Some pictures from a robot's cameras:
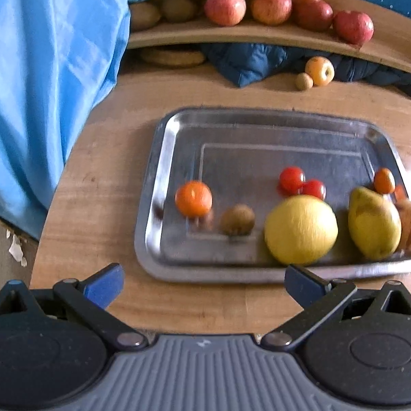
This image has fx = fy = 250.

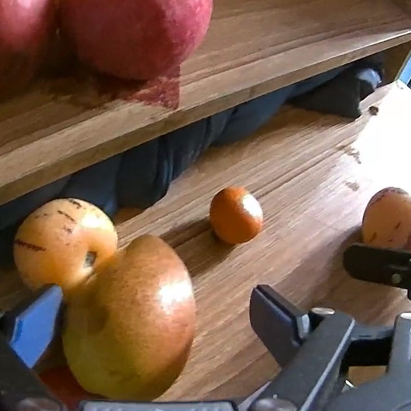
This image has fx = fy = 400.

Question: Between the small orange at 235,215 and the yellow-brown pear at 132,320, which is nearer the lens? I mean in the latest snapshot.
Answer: I'd say the yellow-brown pear.

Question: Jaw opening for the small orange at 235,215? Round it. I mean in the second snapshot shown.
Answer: Best guess: 0.03 m.

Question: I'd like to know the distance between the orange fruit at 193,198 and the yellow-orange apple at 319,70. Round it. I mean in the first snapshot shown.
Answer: approx 0.28 m

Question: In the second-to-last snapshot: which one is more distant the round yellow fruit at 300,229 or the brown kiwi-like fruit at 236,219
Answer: The brown kiwi-like fruit.

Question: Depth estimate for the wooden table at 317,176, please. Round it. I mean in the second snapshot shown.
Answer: Depth: 0.25 m.

